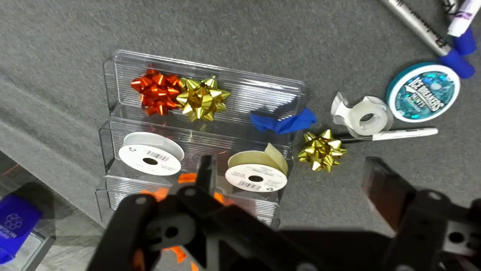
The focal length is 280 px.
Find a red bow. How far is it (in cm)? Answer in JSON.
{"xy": [155, 92], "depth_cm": 35.7}
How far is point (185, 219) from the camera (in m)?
0.112
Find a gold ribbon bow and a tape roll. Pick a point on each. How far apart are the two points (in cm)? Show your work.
Gold ribbon bow: at (322, 150), depth ~ 39.5 cm
Tape roll: at (359, 112), depth ~ 36.3 cm
Difference across the image ~ 6.4 cm
Depth difference = 39.5 - 36.3 = 3.2 cm
Distance = sqrt(difference across the image**2 + depth difference**2) = sqrt(6.4**2 + 3.2**2) = 7.2 cm
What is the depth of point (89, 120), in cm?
43.0
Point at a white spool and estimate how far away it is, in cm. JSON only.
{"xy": [150, 152], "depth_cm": 35.1}
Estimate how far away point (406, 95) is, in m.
0.341
